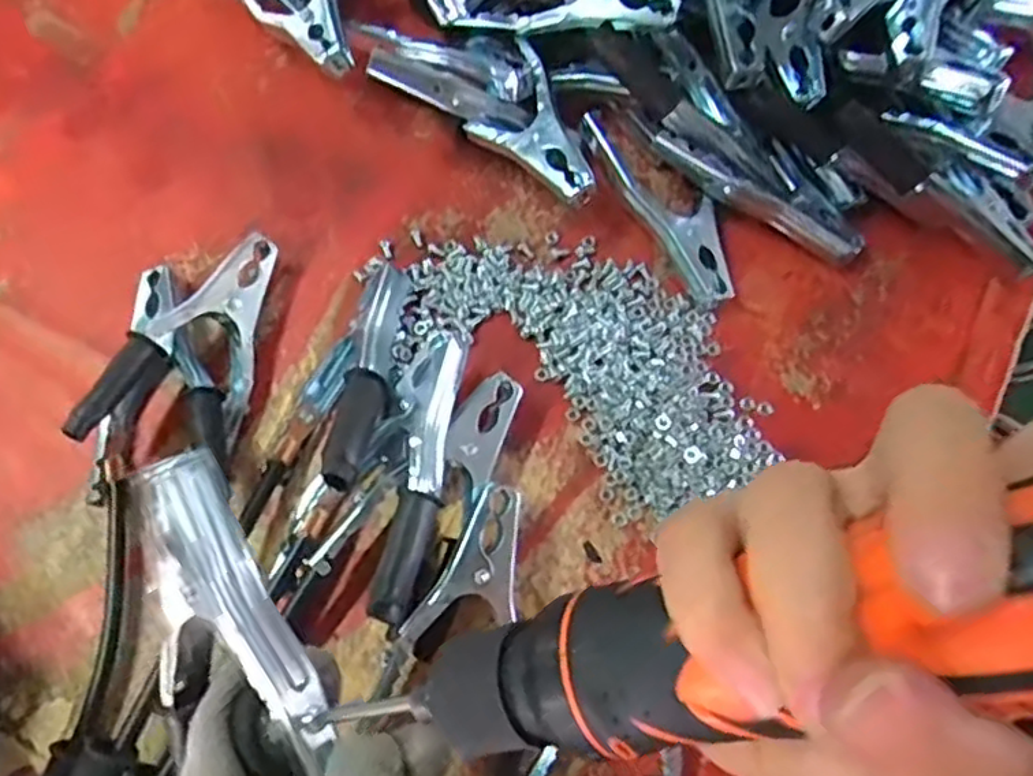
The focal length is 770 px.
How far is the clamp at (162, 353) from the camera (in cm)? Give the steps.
Edges: (236, 245), (103, 501)
Real size ≈ 15.7 cm
Size in pixels = √((236 − 103)² + (501 − 245)²) = 288 px
Distance = focal length × real size / size in pixels = 770 × 15.7 / 288 = 42.0 cm
